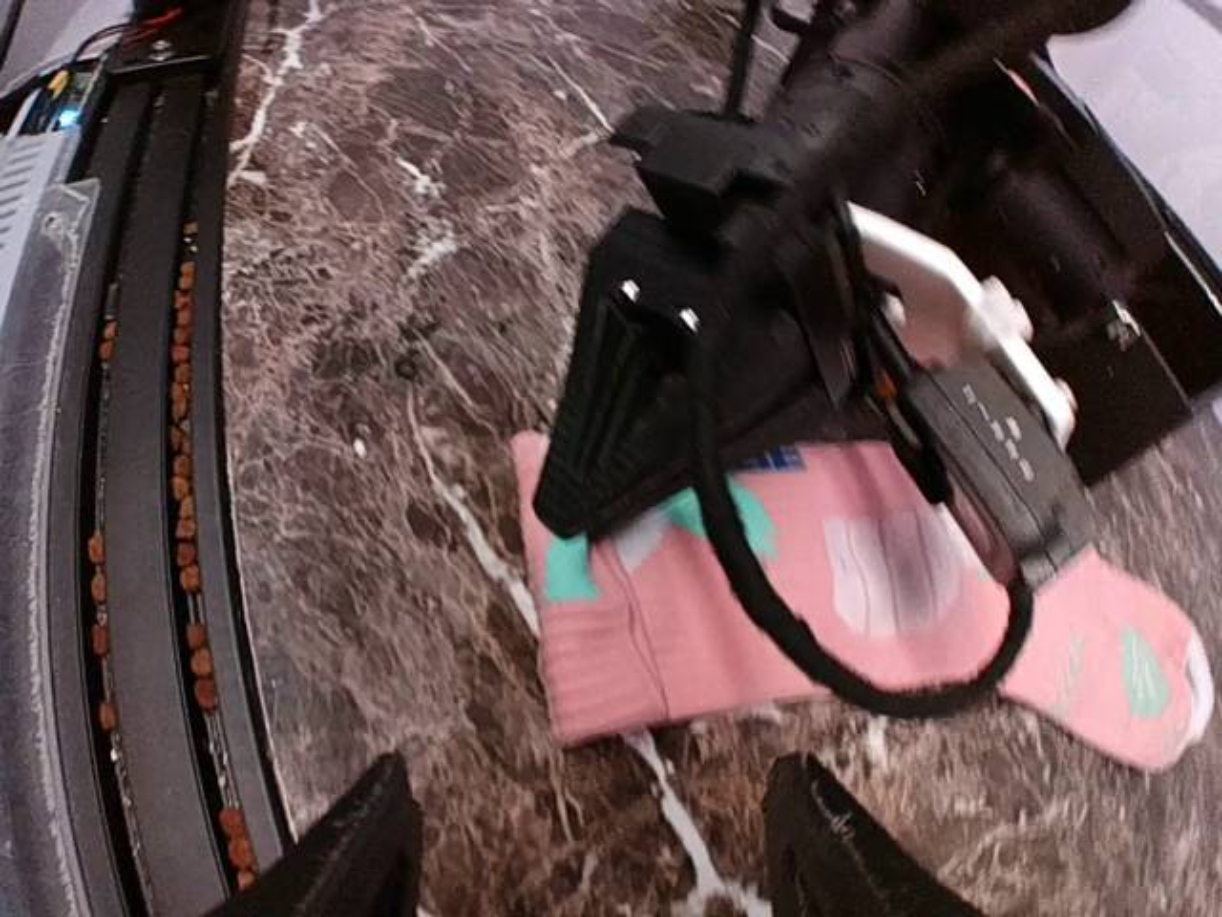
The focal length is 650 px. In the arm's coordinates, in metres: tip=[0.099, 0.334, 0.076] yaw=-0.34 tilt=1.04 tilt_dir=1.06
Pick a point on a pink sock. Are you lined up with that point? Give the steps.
Pink sock: at (652, 644)
Where the gripper would land if lowered straight down: (524, 805)
Offset right in the image ≈ 0.032 m
Offset up in the image ≈ 0.044 m
Image right, in the arm's axes = (cos(yaw), sin(yaw)) = (cos(-0.34), sin(-0.34)) = (0.943, -0.333)
Image up, in the arm's axes = (-sin(yaw), cos(yaw)) = (0.333, 0.943)
Move = offset right * image right + offset up * image up = 0.032 * (0.943, -0.333) + 0.044 * (0.333, 0.943) = (0.045, 0.031) m
Goal = tip + move = (0.099, 0.334) + (0.045, 0.031) = (0.144, 0.365) m
Distance to move = sqrt(0.045^2 + 0.031^2) = 0.055 m
Lined up (within 0.02 m)? 0.055 >= 0.02, so no
